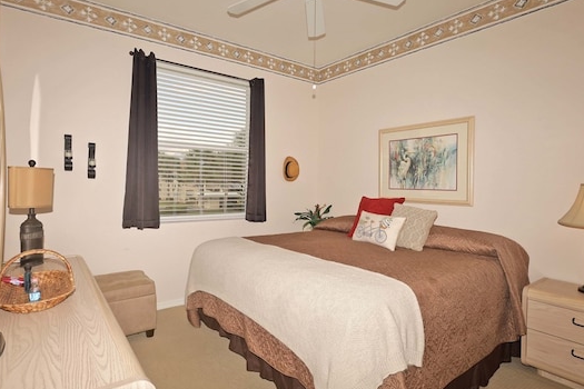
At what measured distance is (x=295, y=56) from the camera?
13.7ft

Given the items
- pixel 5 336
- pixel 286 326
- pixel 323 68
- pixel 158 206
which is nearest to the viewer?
pixel 5 336

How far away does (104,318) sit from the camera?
1191 millimetres

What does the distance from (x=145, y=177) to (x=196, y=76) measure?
1280mm

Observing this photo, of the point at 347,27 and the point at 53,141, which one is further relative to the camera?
the point at 347,27

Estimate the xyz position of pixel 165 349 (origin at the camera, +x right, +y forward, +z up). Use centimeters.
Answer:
(-98, 249, -120)

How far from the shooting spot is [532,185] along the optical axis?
280 cm

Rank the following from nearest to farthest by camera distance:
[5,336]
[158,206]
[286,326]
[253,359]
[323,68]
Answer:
[5,336] → [286,326] → [253,359] → [158,206] → [323,68]

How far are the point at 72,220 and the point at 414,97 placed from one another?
3572mm

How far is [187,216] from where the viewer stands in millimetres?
3564

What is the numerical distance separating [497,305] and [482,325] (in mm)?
255

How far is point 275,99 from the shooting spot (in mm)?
4229

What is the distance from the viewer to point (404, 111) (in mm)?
3623

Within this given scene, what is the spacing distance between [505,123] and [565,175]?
60 centimetres

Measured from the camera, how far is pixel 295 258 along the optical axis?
221 cm

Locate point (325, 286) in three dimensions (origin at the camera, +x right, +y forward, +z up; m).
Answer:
(0.17, 1.74, -0.48)

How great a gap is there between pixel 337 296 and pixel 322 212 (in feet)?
9.30

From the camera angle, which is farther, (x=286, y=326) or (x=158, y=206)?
(x=158, y=206)

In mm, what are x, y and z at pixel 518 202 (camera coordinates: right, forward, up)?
(1895, 2870, -68)

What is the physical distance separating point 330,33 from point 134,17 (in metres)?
2.03

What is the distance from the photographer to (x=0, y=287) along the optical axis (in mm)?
1432

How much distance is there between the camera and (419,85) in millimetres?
3493
